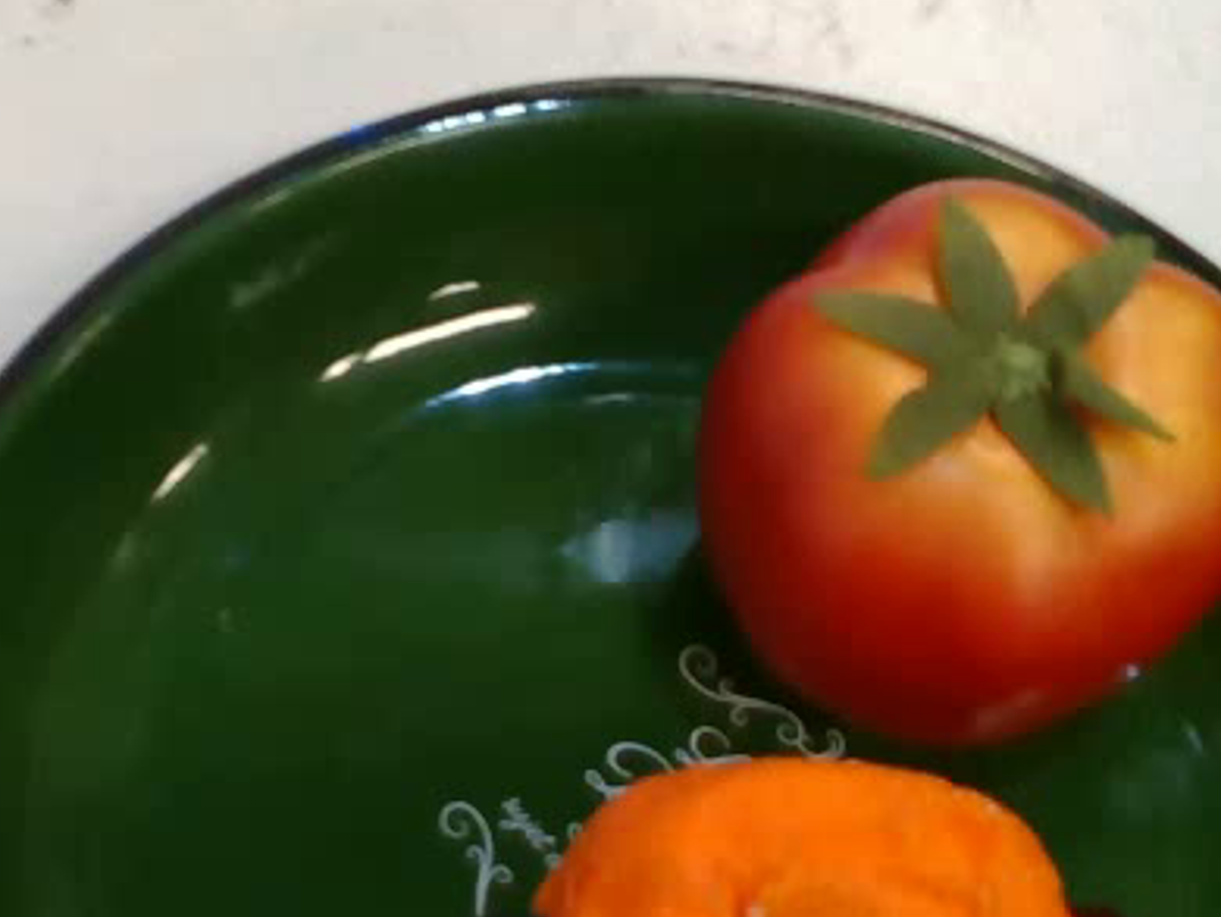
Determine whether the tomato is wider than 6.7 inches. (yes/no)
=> no
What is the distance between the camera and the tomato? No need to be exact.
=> 9 inches
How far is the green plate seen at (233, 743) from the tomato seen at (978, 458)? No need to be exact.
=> 4 inches
